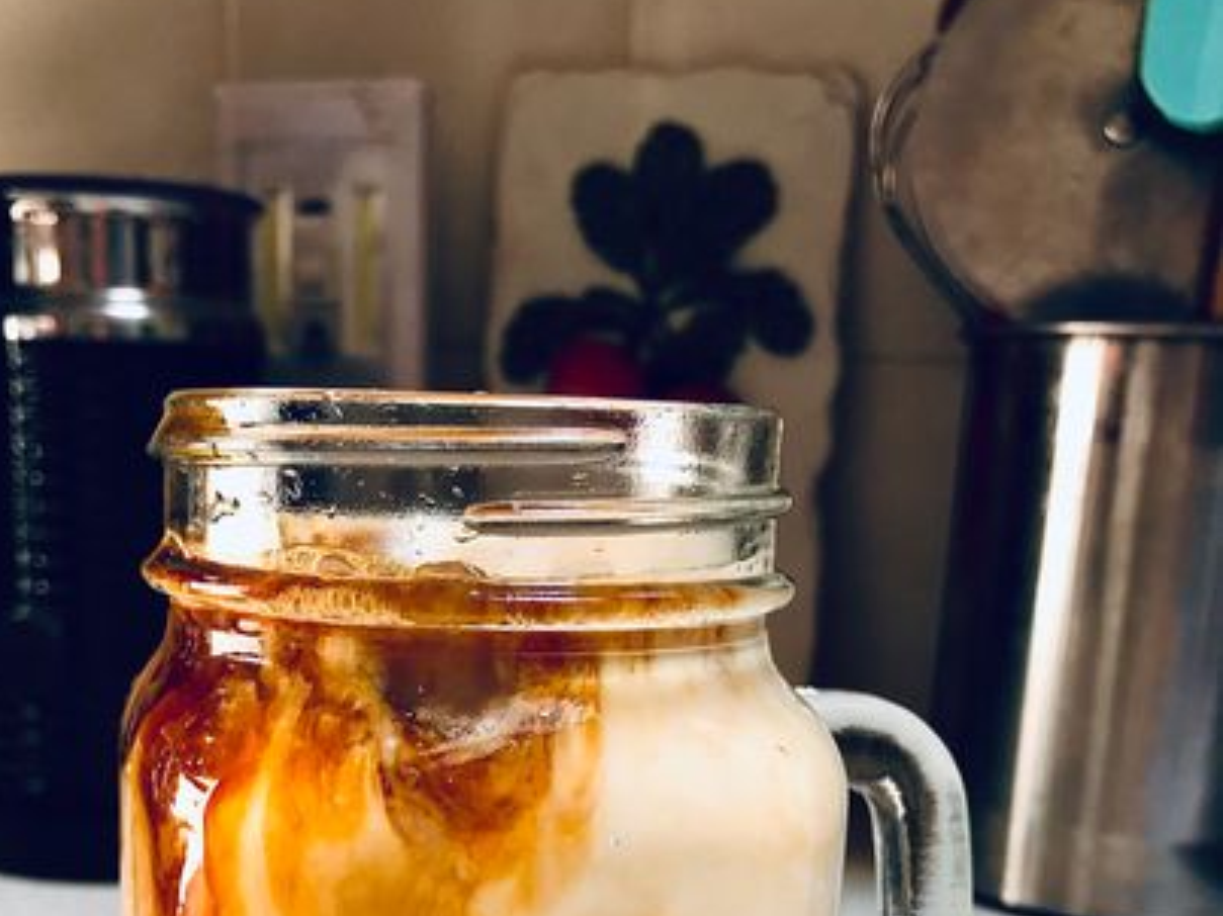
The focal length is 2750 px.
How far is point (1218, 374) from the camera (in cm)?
51.6
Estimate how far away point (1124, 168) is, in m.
0.513
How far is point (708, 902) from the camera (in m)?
0.297
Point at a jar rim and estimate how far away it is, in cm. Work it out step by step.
Pixel: (484, 432)
Edge pixels: (162, 420), (775, 450)
Apparent size = sqrt((775 - 162)**2 + (450 - 420)**2) = 614 px
True size ~ 6.5 cm
Depth = focal length * true size / apparent size = 2750 * 6.5 / 614 = 29.1 cm
